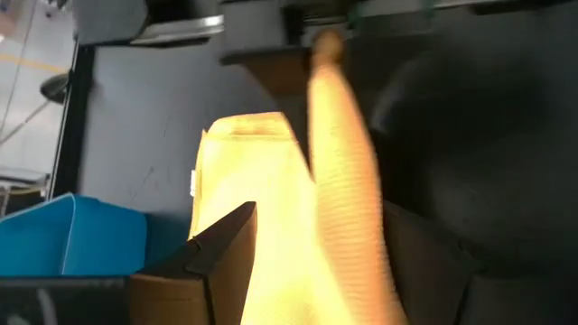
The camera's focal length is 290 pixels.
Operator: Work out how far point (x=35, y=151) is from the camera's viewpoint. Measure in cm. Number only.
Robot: 289.4
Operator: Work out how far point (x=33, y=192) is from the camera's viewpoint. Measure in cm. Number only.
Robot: 221.0
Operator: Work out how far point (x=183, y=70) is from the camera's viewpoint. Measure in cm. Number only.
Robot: 31.0
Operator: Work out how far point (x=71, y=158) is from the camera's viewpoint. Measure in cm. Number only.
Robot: 41.5
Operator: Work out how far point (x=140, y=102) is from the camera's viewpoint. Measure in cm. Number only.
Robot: 34.5
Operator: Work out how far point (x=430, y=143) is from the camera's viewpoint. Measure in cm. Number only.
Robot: 15.7
